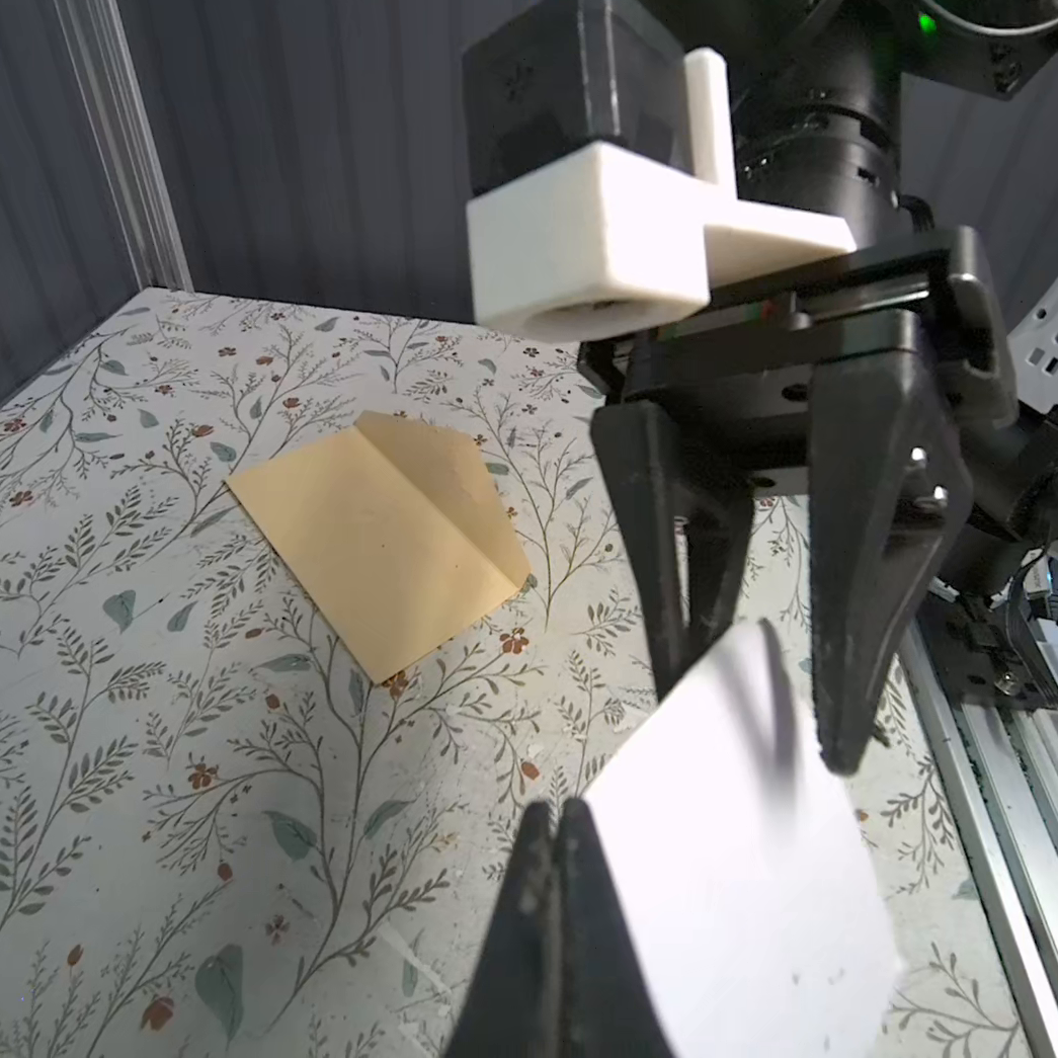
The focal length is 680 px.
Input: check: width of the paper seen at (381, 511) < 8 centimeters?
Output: No.
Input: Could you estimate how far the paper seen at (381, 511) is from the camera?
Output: 51.0 centimeters.
